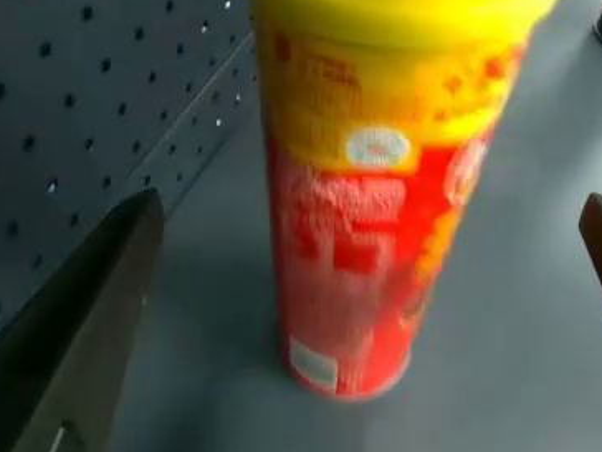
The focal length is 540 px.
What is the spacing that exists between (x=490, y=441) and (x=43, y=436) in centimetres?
22.1

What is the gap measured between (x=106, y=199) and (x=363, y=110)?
0.605ft

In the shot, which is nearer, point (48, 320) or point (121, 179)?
point (48, 320)

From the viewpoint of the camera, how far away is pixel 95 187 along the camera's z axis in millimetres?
256

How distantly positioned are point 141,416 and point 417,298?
0.150 m

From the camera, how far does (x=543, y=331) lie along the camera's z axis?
0.901 ft

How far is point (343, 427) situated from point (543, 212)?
177mm

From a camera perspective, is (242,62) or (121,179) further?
(242,62)

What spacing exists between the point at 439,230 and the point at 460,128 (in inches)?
1.67

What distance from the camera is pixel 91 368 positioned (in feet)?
0.292

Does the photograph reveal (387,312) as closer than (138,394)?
Yes

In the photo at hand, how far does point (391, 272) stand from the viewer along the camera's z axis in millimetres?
168

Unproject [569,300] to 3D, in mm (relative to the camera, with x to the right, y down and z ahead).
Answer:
(146, 41, 285)

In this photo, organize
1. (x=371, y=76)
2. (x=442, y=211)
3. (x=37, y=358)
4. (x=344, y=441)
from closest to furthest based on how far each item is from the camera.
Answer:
(x=37, y=358) → (x=371, y=76) → (x=442, y=211) → (x=344, y=441)

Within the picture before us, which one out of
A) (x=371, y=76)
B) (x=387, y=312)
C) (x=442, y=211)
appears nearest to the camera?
(x=371, y=76)

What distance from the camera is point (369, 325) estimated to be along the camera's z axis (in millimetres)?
196

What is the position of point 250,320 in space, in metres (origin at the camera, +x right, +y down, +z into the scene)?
(-0.026, 0.050, 0.288)

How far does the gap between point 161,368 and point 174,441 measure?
37 millimetres

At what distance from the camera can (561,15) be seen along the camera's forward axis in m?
0.446

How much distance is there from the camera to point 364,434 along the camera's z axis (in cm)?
24.9

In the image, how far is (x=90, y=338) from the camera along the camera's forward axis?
89 millimetres

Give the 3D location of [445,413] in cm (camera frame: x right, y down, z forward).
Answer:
(6.9, 8.9, 25.3)

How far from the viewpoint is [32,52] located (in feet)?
0.666
